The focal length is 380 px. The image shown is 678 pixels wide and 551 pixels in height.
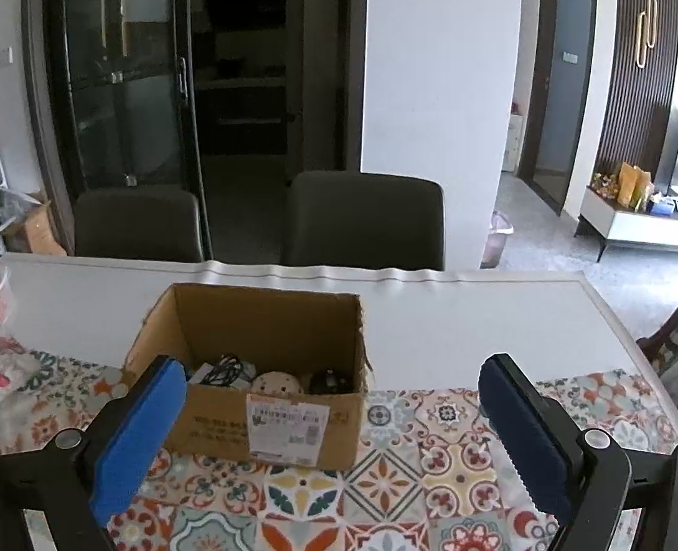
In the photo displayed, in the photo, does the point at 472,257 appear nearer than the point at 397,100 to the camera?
No

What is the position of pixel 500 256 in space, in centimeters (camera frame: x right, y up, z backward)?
(93.4, 10.2, -208.8)

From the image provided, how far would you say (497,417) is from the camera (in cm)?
10.0

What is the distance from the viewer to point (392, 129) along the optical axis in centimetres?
140.7

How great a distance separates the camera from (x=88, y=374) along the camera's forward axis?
1.623 feet

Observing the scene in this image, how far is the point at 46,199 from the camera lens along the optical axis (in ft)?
5.08

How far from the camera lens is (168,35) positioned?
126.7cm

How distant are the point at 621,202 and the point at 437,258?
6.794ft

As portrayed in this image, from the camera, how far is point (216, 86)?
9.810 feet

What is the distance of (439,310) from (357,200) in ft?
1.16

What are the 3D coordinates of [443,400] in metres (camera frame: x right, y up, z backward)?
(0.144, -0.174, -0.500)

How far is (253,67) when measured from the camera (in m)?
2.95

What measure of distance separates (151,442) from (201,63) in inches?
141.89

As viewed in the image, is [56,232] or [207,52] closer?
[56,232]

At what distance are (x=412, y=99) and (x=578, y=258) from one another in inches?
67.52

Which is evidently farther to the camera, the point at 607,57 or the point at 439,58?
the point at 607,57

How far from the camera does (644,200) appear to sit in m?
1.97

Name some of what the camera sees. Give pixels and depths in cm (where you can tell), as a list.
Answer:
- open cardboard box [264, 420]: 35.1 cm
- round pale toy [276, 383]: 47.1 cm
- patterned tablecloth [327, 527]: 35.1 cm
- black cable [226, 369]
